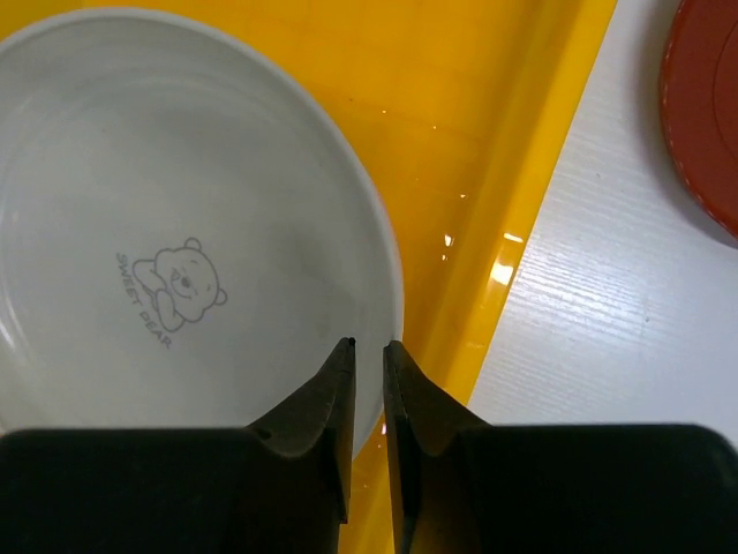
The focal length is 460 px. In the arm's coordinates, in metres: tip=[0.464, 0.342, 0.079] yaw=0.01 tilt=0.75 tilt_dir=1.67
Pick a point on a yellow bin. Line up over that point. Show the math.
Yellow bin: pixel (452, 97)
Spot straight below the gripper: (374, 333)
Offset right in the image ≈ 0.033 m
Offset up in the image ≈ 0.103 m
Image right, in the arm's axes = (cos(yaw), sin(yaw)) = (cos(0.01), sin(0.01)) = (1.000, 0.010)
Image up, in the arm's axes = (-sin(yaw), cos(yaw)) = (-0.010, 1.000)
Move = offset right × image right + offset up × image up = 0.033 × (1.000, 0.010) + 0.103 × (-0.010, 1.000) = (0.032, 0.103) m
New position = tip + move = (0.464, 0.342) + (0.032, 0.103) = (0.496, 0.445) m
Distance to move = √(0.032² + 0.103²) = 0.108 m
Lined up already (within 0.02 m)? 0.108 ≥ 0.02, so no
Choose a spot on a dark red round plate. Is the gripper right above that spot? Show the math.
Dark red round plate: pixel (700, 58)
Spot straight below the gripper: (374, 333)
Offset right in the image ≈ 0.144 m
Offset up in the image ≈ 0.117 m
Image right, in the arm's axes = (cos(yaw), sin(yaw)) = (cos(0.01), sin(0.01)) = (1.000, 0.010)
Image up, in the arm's axes = (-sin(yaw), cos(yaw)) = (-0.010, 1.000)
Move = offset right × image right + offset up × image up = 0.144 × (1.000, 0.010) + 0.117 × (-0.010, 1.000) = (0.143, 0.118) m
New position = tip + move = (0.464, 0.342) + (0.143, 0.118) = (0.607, 0.460) m
Distance to move = √(0.143² + 0.118²) = 0.185 m
Lined up (within 0.02 m)? 0.185 ≥ 0.02, so no
